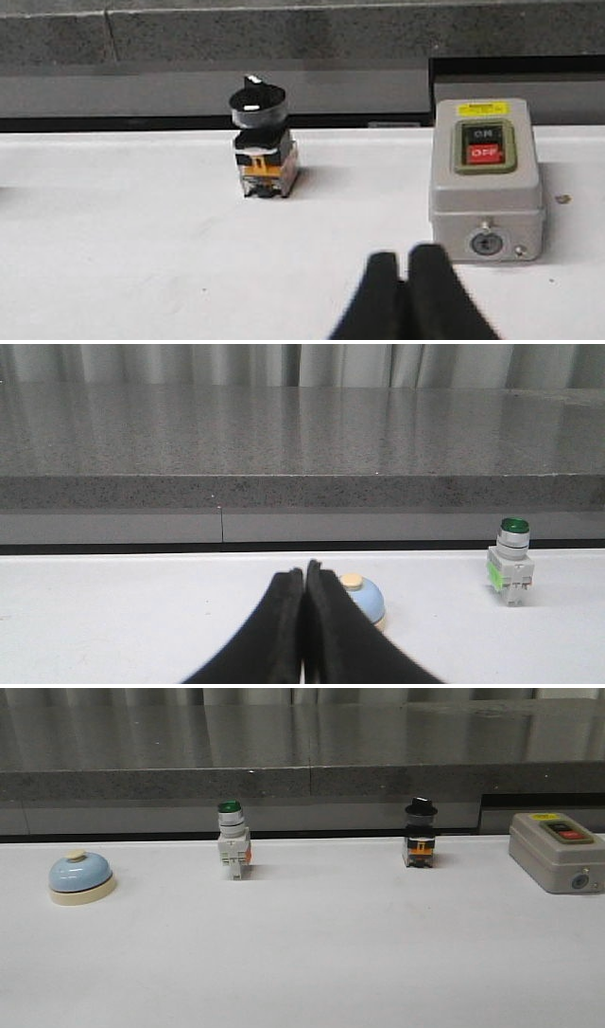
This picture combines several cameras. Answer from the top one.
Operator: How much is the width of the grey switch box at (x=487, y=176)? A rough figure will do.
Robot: About 6 cm
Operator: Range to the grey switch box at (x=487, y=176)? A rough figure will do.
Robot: About 38 cm
